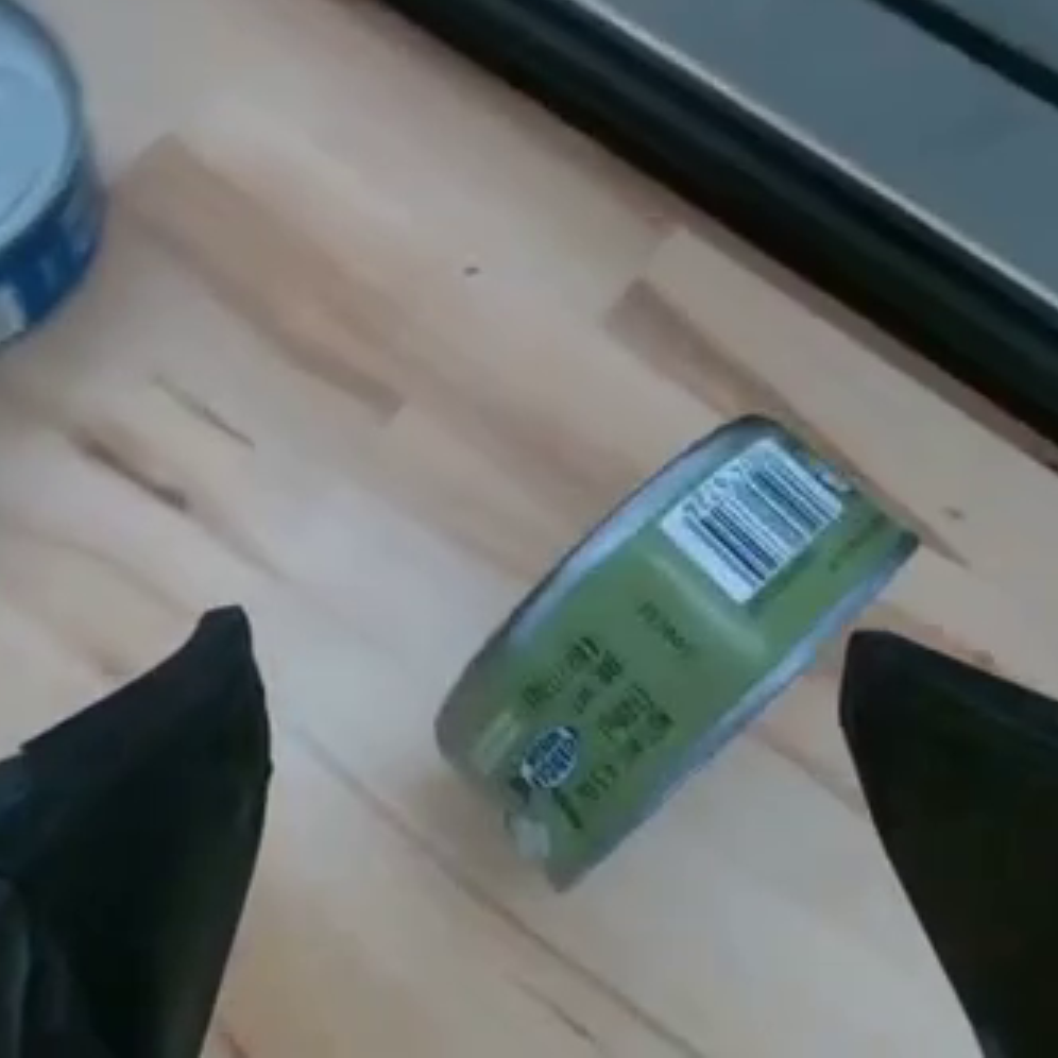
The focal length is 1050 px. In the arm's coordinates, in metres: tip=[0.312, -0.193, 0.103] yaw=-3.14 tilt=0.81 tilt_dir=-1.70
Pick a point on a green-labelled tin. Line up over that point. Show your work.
Green-labelled tin: pixel (667, 642)
Spot straight below the gripper: (505, 757)
Gap right in the picture ≈ 0.020 m
Gap up in the picture ≈ 0.013 m
Picture right, in the arm's axes = (cos(yaw), sin(yaw)) = (cos(-3.14), sin(-3.14)) = (-1.000, -0.002)
Picture up, in the arm's axes = (-sin(yaw), cos(yaw)) = (0.002, -1.000)
Move = gap right × picture right + gap up × picture up = 0.020 × (-1.000, -0.002) + 0.013 × (0.002, -1.000) = (-0.020, -0.013) m
New position = tip + move = (0.312, -0.193) + (-0.020, -0.013) = (0.292, -0.206) m
Distance to move = √((-0.020)² + (-0.013)²) = 0.024 m
Lined up before moving (within 0.02 m)? 0.024 ≥ 0.02, so no
